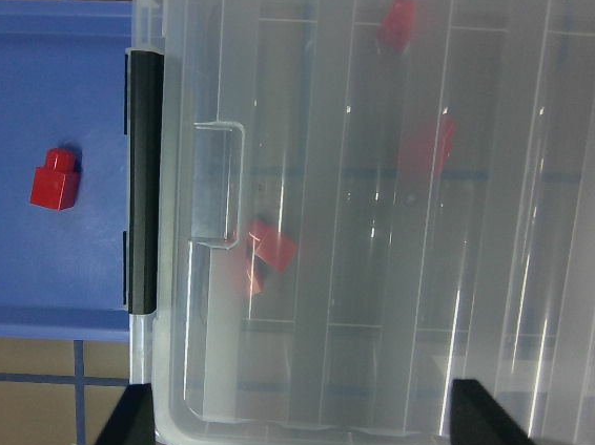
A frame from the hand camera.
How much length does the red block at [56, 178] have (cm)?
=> 6.2 centimeters
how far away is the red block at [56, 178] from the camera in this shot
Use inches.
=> 19.3 inches
